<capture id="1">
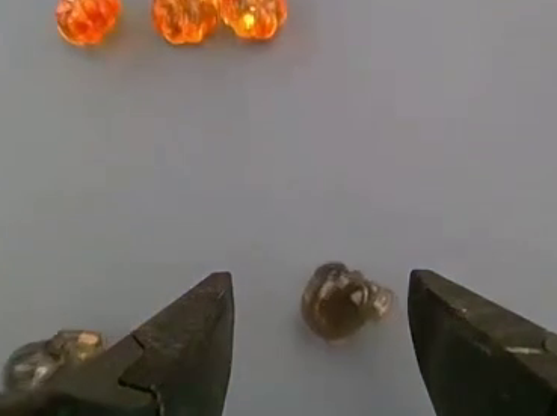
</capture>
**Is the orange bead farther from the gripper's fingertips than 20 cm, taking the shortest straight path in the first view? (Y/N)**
N

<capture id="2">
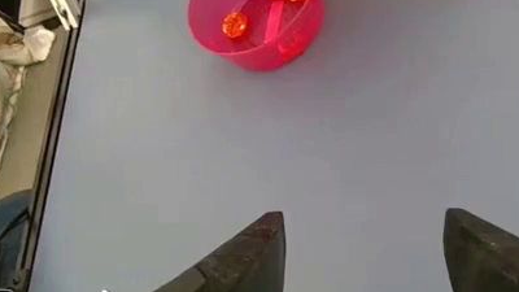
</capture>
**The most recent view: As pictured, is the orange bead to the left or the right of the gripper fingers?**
Left

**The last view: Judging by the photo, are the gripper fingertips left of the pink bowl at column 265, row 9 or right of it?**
Right

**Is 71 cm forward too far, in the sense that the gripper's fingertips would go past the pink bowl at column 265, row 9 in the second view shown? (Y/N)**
Y

